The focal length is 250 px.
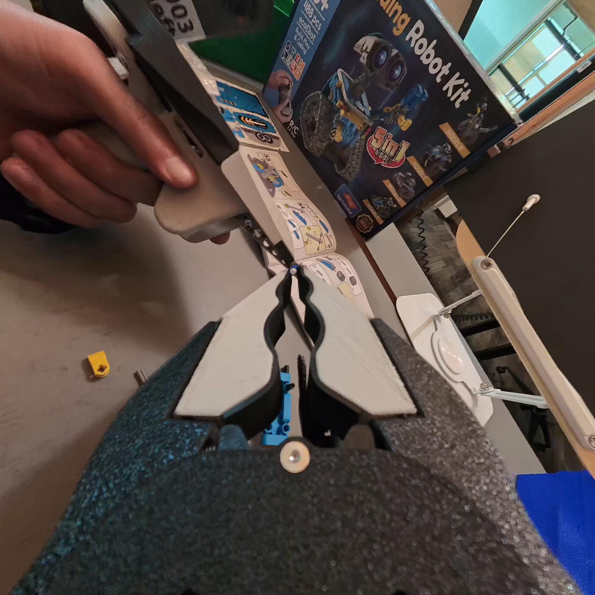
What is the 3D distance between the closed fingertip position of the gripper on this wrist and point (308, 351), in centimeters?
12.9

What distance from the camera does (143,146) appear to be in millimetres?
119

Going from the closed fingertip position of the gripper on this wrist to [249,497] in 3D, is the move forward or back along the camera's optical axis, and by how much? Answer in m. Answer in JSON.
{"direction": "back", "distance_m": 0.107}

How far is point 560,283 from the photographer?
26.2cm

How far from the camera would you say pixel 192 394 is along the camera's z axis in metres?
0.068

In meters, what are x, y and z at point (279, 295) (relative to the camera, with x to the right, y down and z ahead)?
(-0.008, -0.001, 0.112)

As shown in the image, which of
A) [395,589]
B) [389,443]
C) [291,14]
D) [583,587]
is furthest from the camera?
[291,14]

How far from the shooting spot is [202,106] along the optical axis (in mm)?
114

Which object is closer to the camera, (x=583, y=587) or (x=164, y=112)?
(x=164, y=112)

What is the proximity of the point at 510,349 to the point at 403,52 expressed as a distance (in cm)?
188.6

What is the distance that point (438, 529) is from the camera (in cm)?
4.2

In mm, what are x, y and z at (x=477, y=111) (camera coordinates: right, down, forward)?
(198, -204, 274)

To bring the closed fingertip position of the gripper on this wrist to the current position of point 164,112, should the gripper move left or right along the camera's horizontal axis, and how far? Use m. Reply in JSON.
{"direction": "left", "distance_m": 0.067}

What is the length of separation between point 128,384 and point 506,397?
44.6cm

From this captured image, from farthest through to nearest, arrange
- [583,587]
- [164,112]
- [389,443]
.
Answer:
[583,587] → [164,112] → [389,443]

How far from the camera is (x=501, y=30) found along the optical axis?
2979mm

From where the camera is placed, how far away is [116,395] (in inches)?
6.18

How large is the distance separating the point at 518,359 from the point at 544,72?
3655 millimetres

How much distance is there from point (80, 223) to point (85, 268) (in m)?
0.040

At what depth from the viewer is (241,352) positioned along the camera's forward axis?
0.081m

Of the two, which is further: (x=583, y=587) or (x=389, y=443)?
(x=583, y=587)

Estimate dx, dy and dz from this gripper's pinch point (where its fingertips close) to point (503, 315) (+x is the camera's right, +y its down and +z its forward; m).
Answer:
(0.233, 0.035, 0.130)

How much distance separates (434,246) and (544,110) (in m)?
1.901

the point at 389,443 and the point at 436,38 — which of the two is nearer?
the point at 389,443

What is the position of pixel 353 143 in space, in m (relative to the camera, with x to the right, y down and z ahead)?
(0.084, -0.232, 0.375)

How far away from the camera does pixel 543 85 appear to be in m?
3.267

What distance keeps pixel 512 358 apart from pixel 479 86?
3.130 metres
